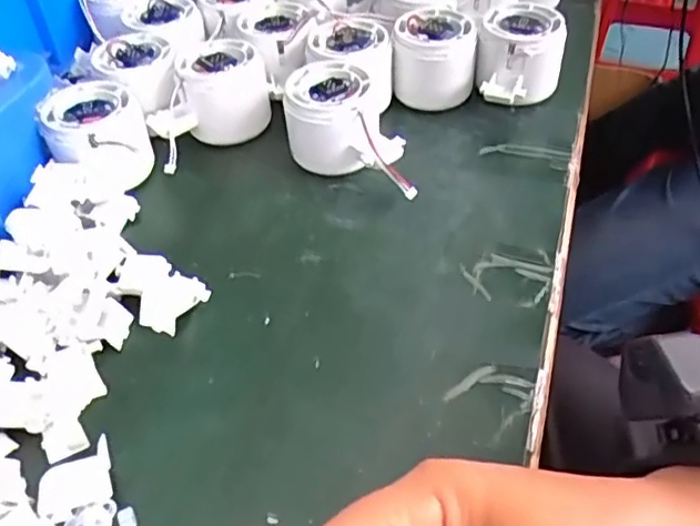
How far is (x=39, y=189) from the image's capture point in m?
0.374

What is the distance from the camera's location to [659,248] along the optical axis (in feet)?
2.268

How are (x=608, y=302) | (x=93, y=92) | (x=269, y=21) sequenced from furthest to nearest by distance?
(x=608, y=302)
(x=269, y=21)
(x=93, y=92)

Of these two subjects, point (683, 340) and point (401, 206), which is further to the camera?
point (401, 206)

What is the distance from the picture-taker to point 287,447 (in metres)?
0.301

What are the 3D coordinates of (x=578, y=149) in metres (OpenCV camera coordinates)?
(0.147, -0.073, 0.434)

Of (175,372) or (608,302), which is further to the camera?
(608,302)

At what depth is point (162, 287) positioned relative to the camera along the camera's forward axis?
1.189ft

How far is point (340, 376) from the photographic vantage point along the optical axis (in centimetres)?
32.6

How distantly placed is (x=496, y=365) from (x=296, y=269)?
12.3cm

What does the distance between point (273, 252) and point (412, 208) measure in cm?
8.5

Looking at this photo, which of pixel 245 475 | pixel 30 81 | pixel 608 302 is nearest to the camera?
pixel 245 475

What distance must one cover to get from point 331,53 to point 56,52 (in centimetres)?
21.2

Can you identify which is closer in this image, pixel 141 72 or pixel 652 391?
pixel 652 391

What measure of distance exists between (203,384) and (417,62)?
25.5 cm

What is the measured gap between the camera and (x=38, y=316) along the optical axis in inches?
13.53

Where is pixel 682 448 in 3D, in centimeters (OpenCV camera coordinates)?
(11.5, 6.4, 23.2)

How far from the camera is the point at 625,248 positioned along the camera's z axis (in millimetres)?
702

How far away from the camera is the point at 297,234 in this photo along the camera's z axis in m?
0.392

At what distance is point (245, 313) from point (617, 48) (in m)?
2.083

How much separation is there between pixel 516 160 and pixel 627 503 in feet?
0.882

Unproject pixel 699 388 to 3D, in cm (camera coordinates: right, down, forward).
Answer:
(11.2, 4.0, 21.6)

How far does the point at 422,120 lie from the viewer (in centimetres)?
47.1
